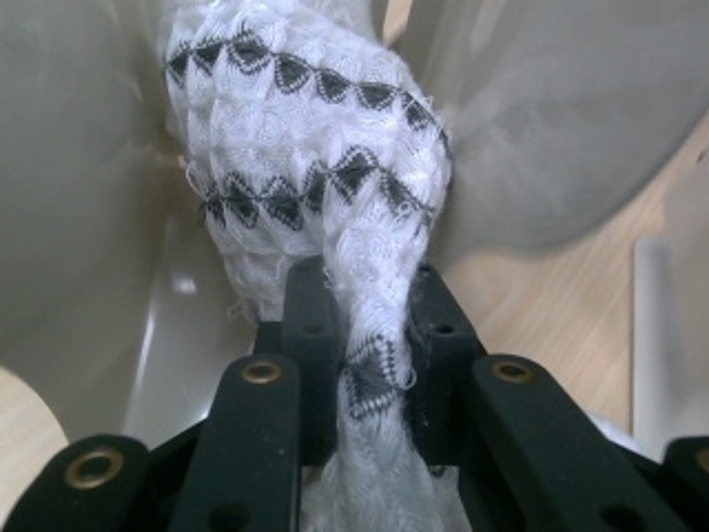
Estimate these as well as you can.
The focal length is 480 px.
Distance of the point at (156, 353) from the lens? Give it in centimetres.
14.9
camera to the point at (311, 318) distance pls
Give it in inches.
3.3
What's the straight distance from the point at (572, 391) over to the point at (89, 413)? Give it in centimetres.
14.9
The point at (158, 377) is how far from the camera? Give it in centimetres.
14.5
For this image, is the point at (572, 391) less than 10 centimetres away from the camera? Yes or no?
no
